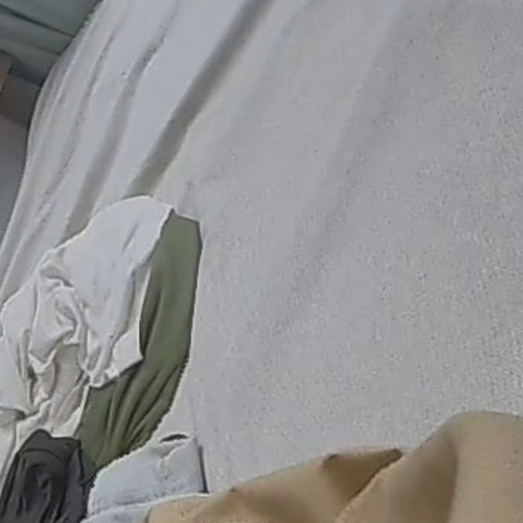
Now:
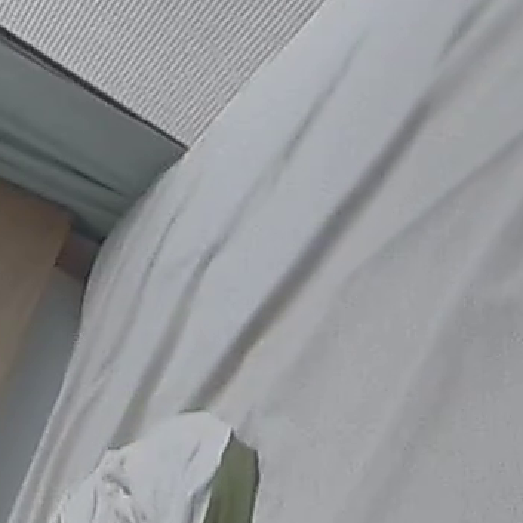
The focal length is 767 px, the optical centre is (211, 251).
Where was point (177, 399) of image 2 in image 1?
[117, 193]
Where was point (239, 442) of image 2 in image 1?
[179, 215]
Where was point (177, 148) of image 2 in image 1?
out of view
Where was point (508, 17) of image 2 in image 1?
out of view
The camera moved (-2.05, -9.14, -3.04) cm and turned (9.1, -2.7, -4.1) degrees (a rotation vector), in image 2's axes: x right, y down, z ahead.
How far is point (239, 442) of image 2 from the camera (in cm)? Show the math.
In image 1: (179, 215)
Lens distortion: small
Corrected for the turn = (179, 215) rotated by (-9.1, 2.7, 4.1) degrees = (213, 336)
Parallax in y = 336 − 442 = -106 px
Pixels from centre = 336 − 251 = 85 px
Depth = (focal length × move down − pixels from centre × move ahead) ÷ parallax = (767 × (-9.14) − 85 × (-3.04)) ÷ (-106) = (-7010.38 − (-258.4)) ÷ (-106) = -6751.98 ÷ (-106) = 63.7 cm
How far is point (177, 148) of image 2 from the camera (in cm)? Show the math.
In image 1: out of view, so can't triangulate
Depth by eye ≈ 145.2 cm
